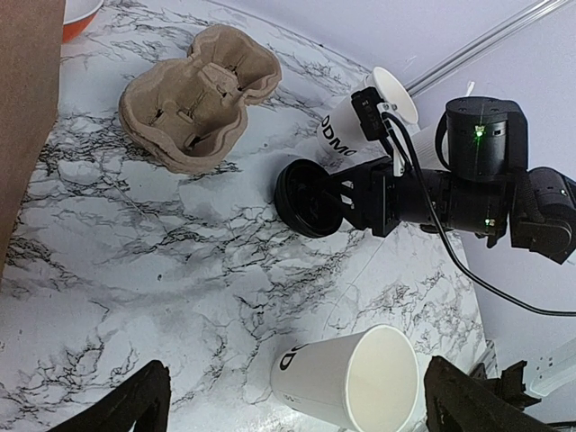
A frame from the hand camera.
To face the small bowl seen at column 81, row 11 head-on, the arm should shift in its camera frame up.
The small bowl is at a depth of 22 centimeters.
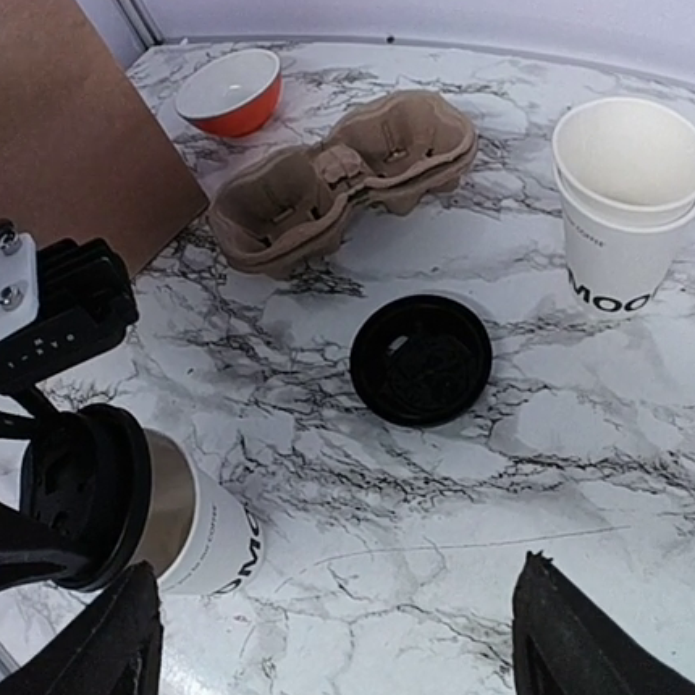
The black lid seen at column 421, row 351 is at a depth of 36 centimeters.
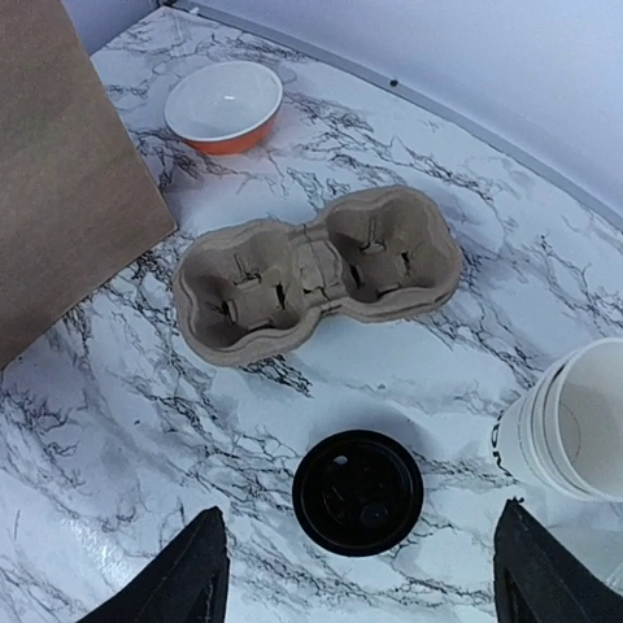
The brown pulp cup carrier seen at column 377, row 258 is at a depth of 37 centimeters.
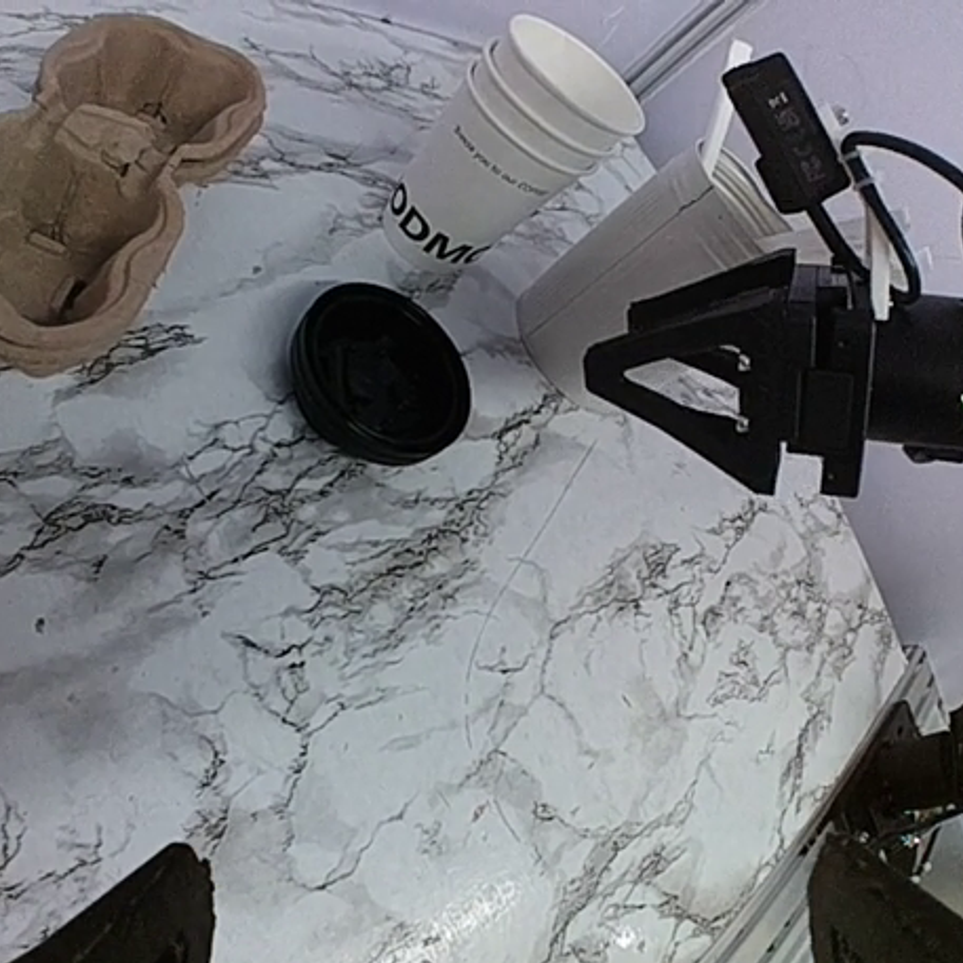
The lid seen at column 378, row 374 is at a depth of 33 centimeters.
